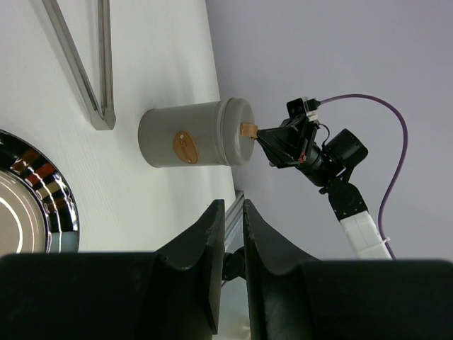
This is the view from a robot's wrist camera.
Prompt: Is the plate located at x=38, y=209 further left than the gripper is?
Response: yes

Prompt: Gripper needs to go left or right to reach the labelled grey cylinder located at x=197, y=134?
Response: left

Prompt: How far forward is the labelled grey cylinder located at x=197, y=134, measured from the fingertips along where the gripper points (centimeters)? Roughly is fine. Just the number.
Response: 22

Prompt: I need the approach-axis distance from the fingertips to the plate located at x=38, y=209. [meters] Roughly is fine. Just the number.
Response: 0.07

